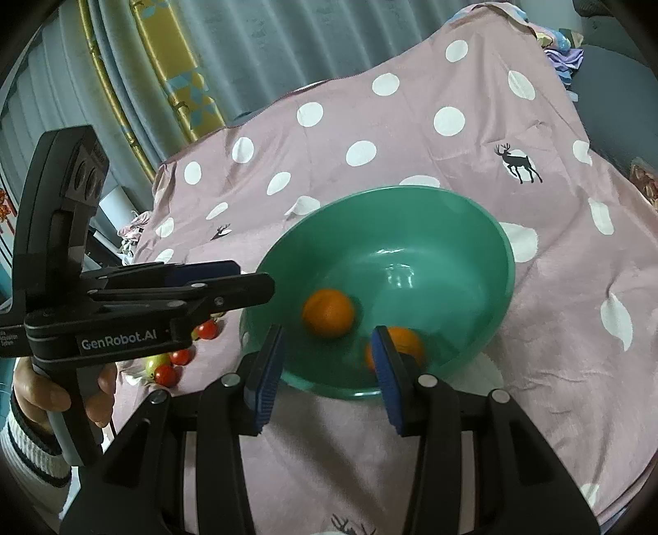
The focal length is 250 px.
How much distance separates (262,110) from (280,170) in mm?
201

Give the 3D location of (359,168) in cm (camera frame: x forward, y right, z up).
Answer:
(47.5, 5.7, 19.8)

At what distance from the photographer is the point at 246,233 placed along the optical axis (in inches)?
15.55

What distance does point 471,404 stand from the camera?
64 mm

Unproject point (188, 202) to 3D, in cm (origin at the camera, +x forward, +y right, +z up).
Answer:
(66.2, -43.3, 20.0)

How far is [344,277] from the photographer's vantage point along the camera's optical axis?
27.4cm

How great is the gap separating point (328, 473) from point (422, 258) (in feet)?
0.696

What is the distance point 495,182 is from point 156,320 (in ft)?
1.413

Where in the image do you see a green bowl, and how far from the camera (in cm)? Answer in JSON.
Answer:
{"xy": [473, 214], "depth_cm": 17.9}

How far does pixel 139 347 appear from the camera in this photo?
0.070 meters

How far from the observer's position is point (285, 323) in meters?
0.225

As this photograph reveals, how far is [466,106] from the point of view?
0.366m

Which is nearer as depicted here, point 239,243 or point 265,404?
point 265,404

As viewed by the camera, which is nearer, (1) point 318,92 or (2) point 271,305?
(2) point 271,305

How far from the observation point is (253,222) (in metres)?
0.477

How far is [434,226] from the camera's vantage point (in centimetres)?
22.9

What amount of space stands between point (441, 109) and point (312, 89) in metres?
0.325

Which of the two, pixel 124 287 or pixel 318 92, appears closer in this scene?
pixel 124 287
